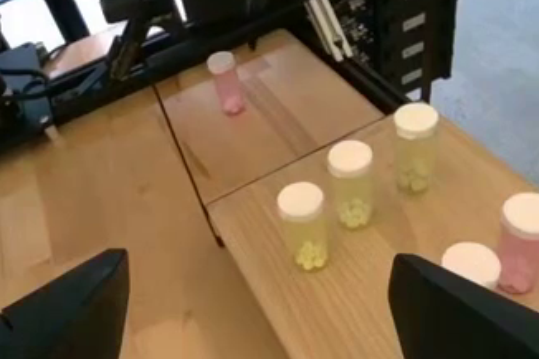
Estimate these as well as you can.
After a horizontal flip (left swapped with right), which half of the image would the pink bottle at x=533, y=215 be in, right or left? left
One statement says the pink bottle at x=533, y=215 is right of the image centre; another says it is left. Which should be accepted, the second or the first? the first
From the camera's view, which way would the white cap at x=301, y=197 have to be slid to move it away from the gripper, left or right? right
